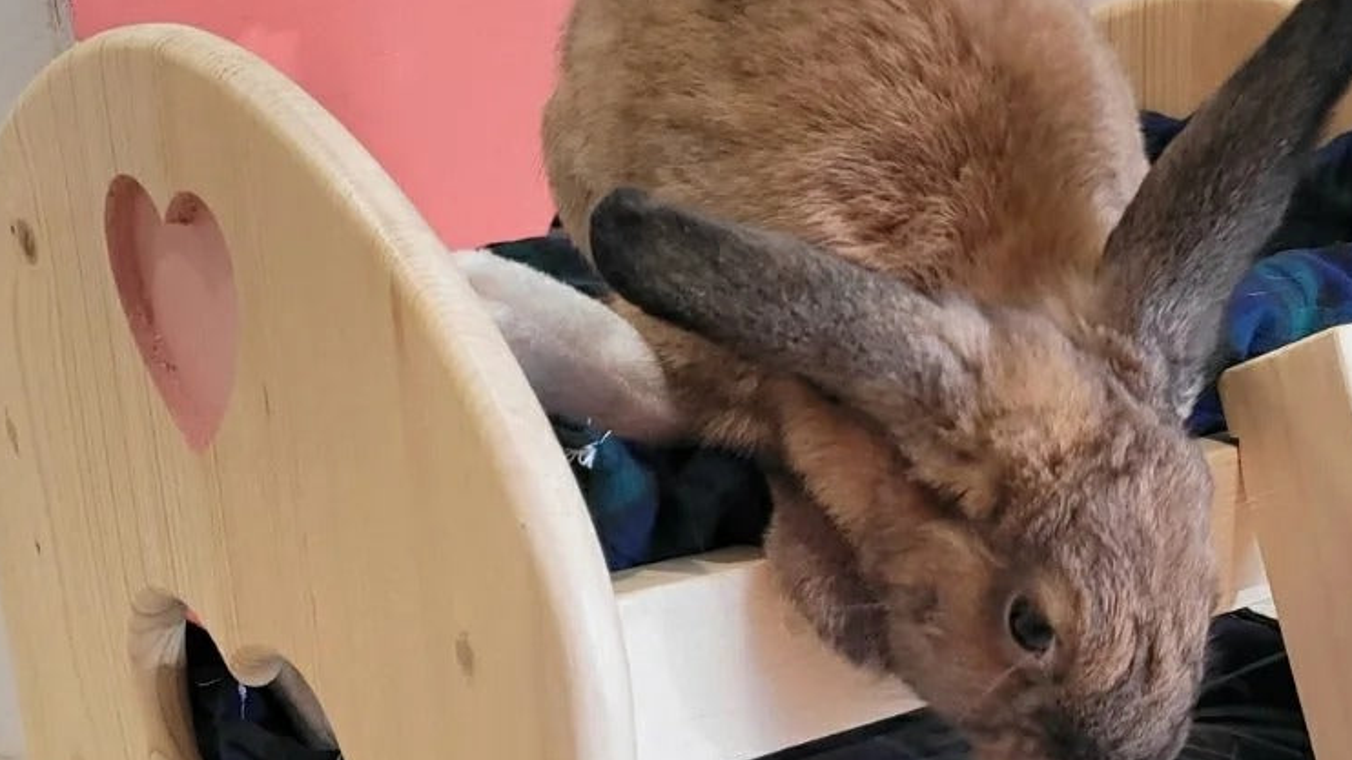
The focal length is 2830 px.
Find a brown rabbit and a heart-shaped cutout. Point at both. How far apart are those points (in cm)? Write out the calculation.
Brown rabbit: at (917, 261), depth ≈ 76.1 cm
Heart-shaped cutout: at (175, 301), depth ≈ 74.3 cm
Offset across the image ≈ 19.5 cm
Depth offset = 76.1 − 74.3 = 1.8 cm
Straight-line distance = √(offset across the image² + depth offset²) = √(19.5² + 1.8²) = 19.6 cm
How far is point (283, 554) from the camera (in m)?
0.733
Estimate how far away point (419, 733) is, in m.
0.703
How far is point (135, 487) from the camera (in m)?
0.788
